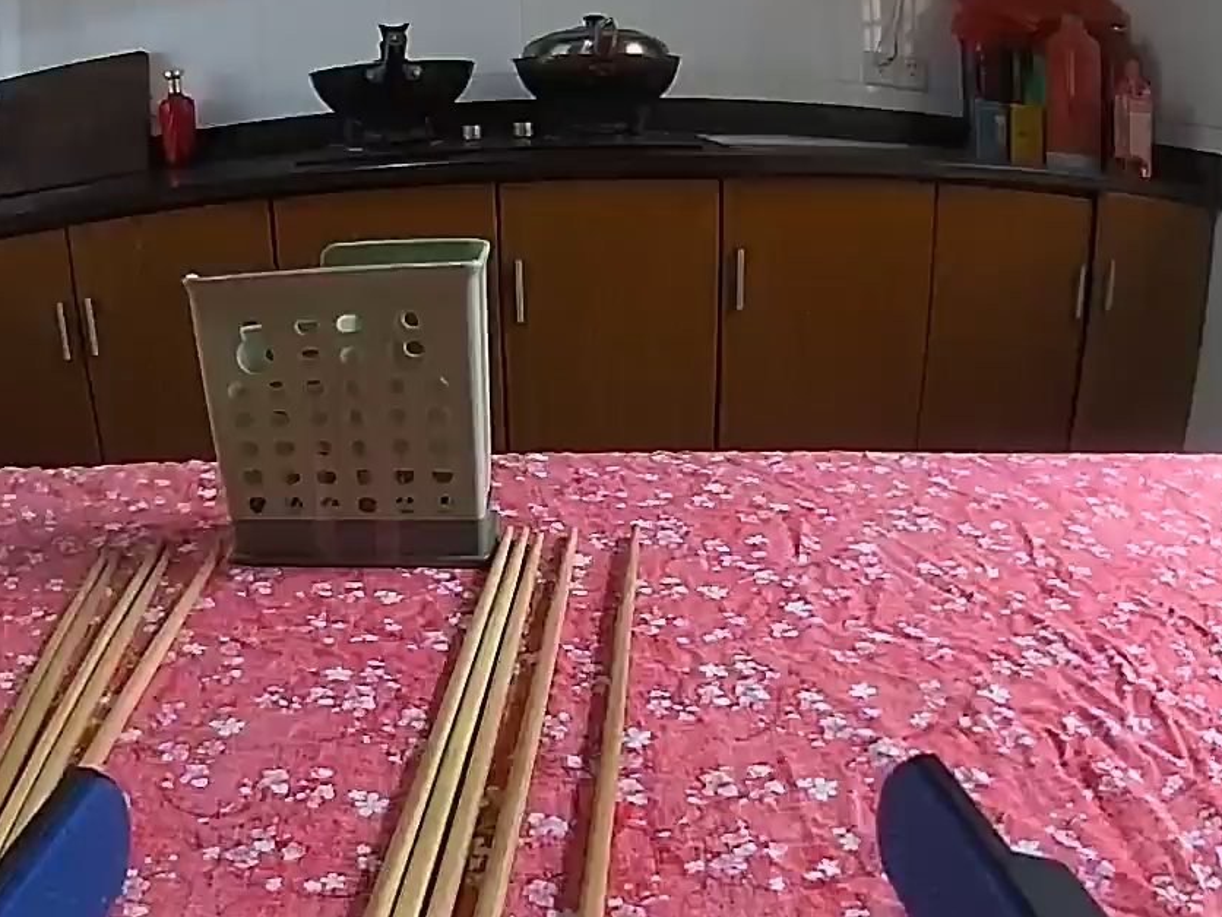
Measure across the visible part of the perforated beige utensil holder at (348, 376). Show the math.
Actual span ~ 12.7 cm
Edges: (208, 407), (489, 399)
Span in pixels = sqrt((489 - 208)**2 + (407 - 399)**2) = 281 px
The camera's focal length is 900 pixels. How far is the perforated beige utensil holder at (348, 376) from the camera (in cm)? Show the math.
Distance from the camera = focal length * actual span / span in pixels = 900 * 12.7 / 281 = 40.7 cm
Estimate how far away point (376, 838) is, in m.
0.258
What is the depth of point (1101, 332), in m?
1.483
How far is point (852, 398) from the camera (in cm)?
154.6
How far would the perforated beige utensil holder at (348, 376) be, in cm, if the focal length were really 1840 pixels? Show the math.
Distance from the camera = focal length * actual span / span in pixels = 1840 * 12.7 / 281 = 83.2 cm
